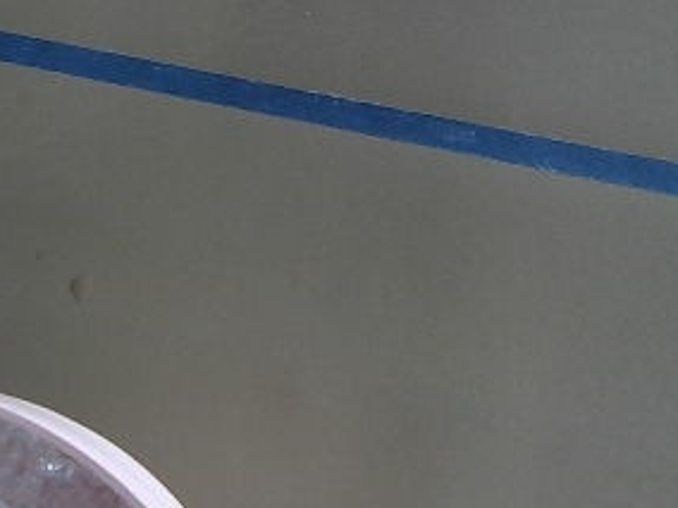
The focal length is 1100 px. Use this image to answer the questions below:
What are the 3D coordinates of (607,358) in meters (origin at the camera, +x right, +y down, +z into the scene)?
(0.083, 0.032, 0.349)

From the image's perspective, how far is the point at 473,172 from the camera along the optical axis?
351mm

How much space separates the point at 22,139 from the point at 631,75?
0.200 meters

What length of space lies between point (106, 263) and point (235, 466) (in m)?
0.078

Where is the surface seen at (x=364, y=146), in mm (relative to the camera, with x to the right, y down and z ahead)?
(8, -35, 355)

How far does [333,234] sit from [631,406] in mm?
107

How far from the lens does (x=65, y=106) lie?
0.364 meters

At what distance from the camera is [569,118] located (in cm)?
34.8

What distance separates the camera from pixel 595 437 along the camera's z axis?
1.148ft

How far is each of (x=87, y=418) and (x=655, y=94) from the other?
210 millimetres

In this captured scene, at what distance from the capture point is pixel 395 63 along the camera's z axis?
35.3cm

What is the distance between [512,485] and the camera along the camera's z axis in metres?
0.353

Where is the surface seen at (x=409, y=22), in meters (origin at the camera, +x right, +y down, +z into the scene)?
(0.023, -0.075, 0.352)

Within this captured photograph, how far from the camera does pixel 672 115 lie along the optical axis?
345 millimetres

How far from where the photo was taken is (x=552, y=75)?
0.348 meters

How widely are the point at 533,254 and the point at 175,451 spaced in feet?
0.429

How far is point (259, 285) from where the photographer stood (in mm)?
359

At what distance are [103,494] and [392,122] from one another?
0.467 feet
